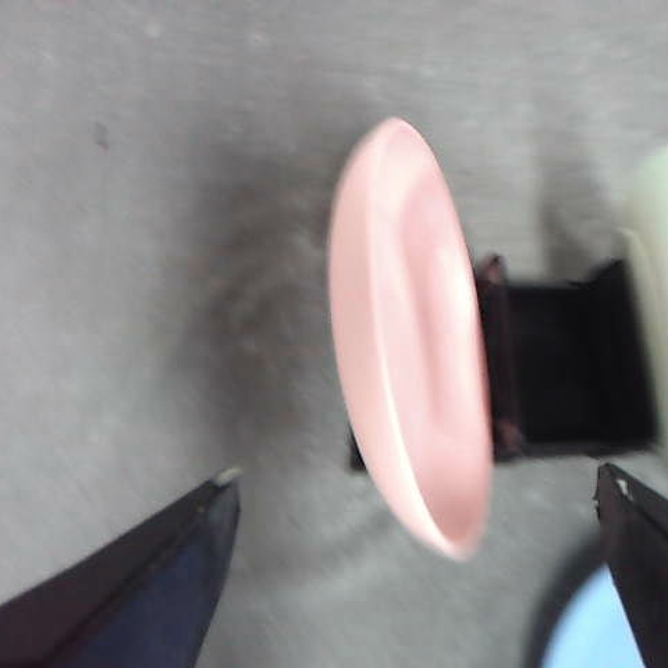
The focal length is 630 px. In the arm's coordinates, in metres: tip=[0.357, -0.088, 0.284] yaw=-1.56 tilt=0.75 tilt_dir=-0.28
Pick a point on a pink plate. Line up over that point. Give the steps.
Pink plate: at (402, 285)
Going straight down, the gripper lands at: (307, 544)
Error right in the picture ≈ 0.033 m
Error up in the picture ≈ 0.121 m
Picture right, in the arm's axes = (cos(yaw), sin(yaw)) = (cos(-1.56), sin(-1.56)) = (0.011, -1.000)
Picture up, in the arm's axes = (-sin(yaw), cos(yaw)) = (1.000, 0.011)
Move = error right · picture right + error up · picture up = 0.033 · (0.011, -1.000) + 0.121 · (1.000, 0.011) = (0.121, -0.032) m
Target = tip + move = (0.357, -0.088) + (0.121, -0.032) = (0.478, -0.120) m
Distance to move = √(0.121² + (-0.032)²) = 0.125 m
Lined up already (within 0.02 m)? 0.125 ≥ 0.02, so no
